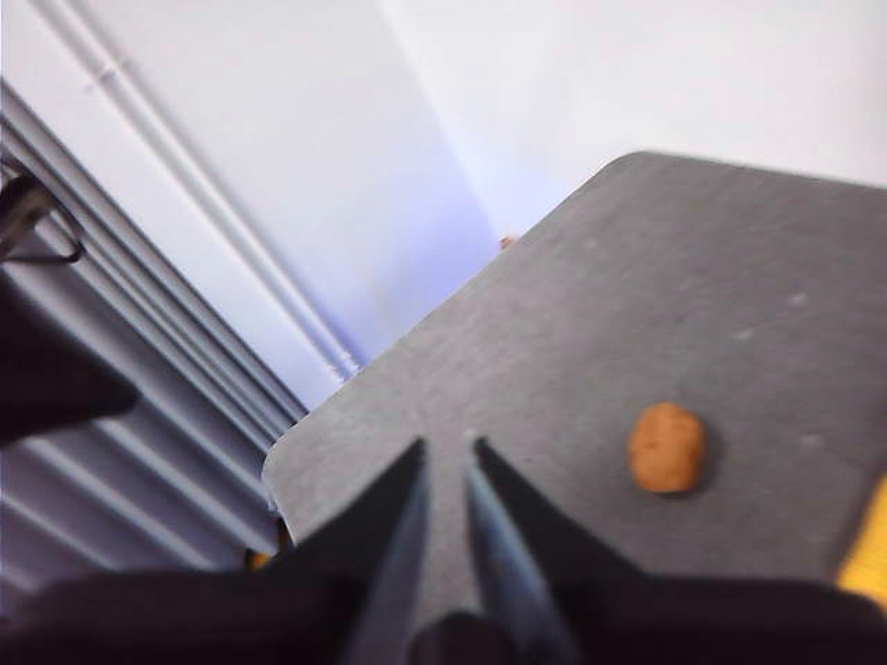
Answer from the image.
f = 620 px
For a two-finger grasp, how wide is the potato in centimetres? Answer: About 6 cm.
